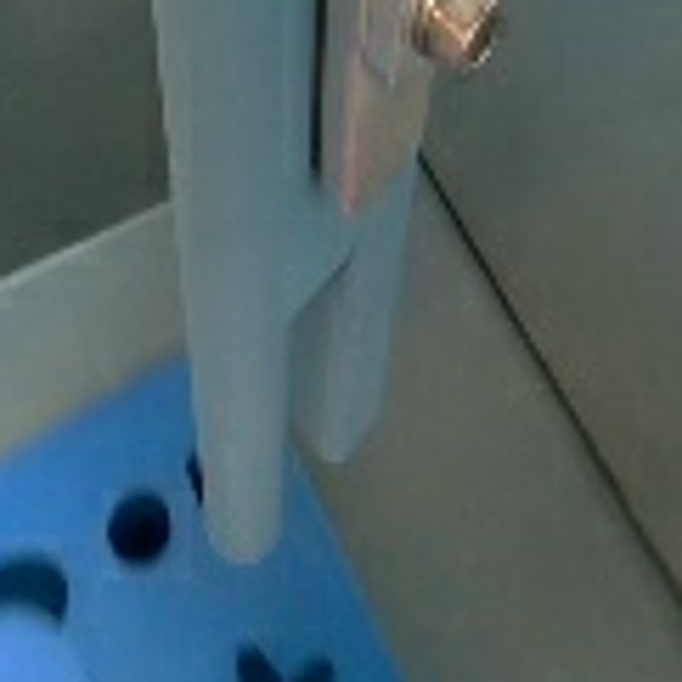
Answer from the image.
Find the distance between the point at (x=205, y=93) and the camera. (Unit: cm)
About 12.8 centimeters from the camera.

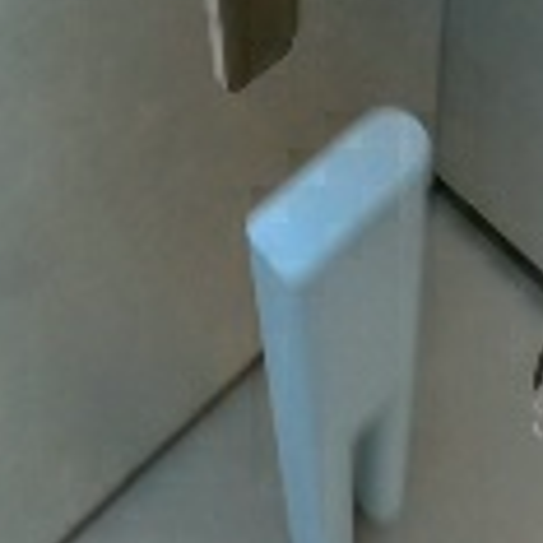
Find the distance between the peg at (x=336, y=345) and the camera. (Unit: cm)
About 19.8 centimeters from the camera.

